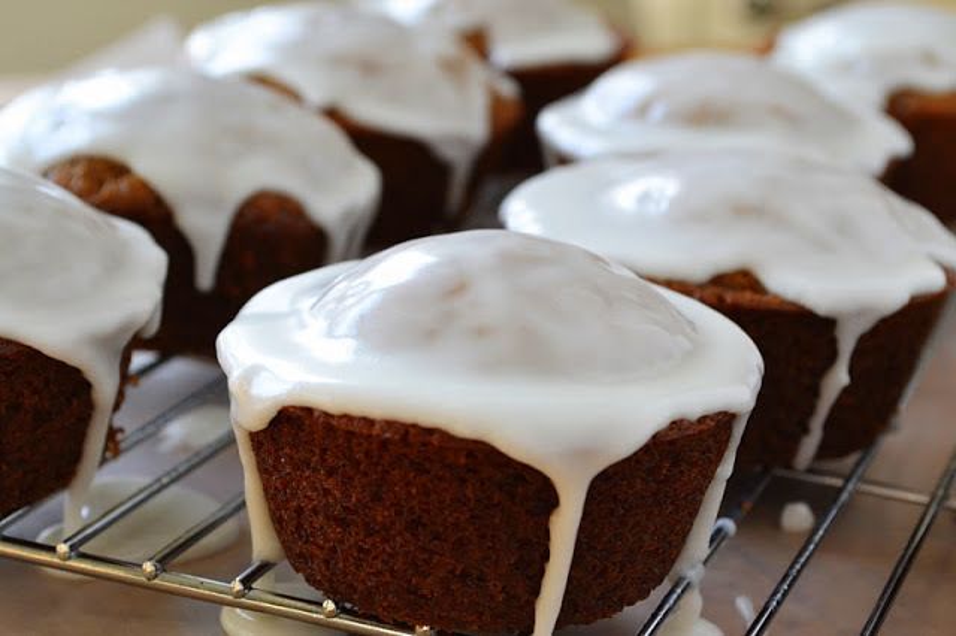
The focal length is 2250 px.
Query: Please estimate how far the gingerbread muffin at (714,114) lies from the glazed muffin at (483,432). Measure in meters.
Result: 0.189 meters
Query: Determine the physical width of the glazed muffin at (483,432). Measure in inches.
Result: 2.7 inches
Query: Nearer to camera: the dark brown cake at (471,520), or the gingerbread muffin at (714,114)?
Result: the dark brown cake
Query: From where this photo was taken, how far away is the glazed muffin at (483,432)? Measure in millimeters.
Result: 300 millimeters
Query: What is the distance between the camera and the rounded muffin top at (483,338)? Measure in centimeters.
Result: 31.1 centimeters
